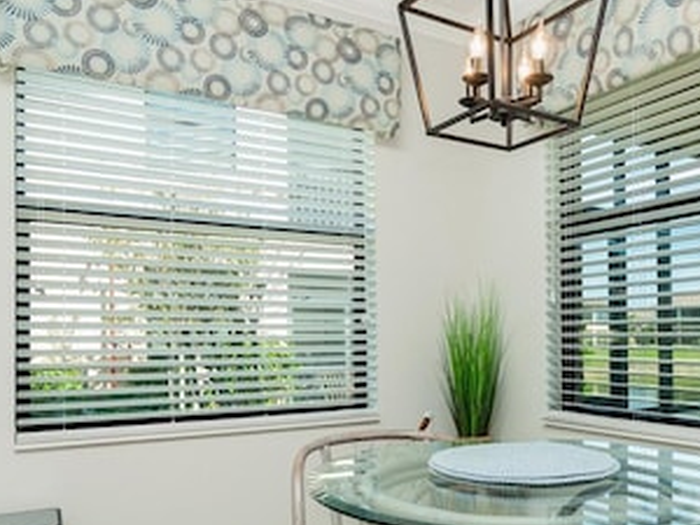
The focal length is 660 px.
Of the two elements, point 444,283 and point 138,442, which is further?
point 444,283

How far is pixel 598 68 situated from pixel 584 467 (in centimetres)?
165

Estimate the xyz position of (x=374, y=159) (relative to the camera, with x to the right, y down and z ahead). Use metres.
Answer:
(0.14, -0.46, 3.13)

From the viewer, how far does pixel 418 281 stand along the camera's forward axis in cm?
314

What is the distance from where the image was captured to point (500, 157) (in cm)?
320

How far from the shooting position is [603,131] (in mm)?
2631

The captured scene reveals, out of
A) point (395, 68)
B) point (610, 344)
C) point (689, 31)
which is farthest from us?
point (395, 68)

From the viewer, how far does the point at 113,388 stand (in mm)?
2570

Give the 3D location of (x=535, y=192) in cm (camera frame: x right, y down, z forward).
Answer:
(85, -31, 294)

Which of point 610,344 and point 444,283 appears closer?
point 610,344

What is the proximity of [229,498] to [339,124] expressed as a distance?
1.64 meters

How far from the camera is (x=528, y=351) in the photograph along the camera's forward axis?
288 centimetres

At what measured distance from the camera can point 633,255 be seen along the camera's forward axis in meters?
2.42

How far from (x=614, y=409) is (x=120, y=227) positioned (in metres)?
2.02

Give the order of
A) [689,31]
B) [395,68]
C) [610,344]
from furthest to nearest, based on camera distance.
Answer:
1. [395,68]
2. [610,344]
3. [689,31]

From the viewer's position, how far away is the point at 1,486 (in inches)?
93.3

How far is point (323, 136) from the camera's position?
306 cm

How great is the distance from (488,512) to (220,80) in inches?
82.5

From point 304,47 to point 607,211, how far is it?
1434mm

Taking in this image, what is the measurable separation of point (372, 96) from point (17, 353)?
1.73 metres

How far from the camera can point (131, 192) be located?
269cm

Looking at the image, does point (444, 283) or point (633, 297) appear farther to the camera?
point (444, 283)

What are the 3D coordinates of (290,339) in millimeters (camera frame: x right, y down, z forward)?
(-237, 343, 2899)
